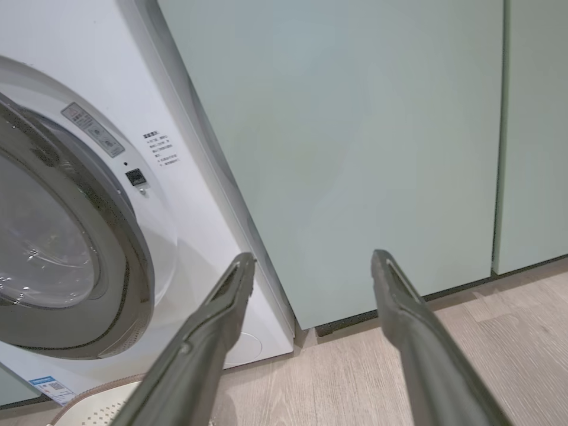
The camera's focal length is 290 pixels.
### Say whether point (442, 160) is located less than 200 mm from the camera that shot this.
Nope

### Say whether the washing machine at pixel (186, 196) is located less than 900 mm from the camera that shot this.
Yep

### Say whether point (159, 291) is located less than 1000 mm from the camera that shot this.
Yep

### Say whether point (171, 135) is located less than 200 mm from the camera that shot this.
Nope

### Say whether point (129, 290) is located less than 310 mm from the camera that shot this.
Nope

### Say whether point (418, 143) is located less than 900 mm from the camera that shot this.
Yep

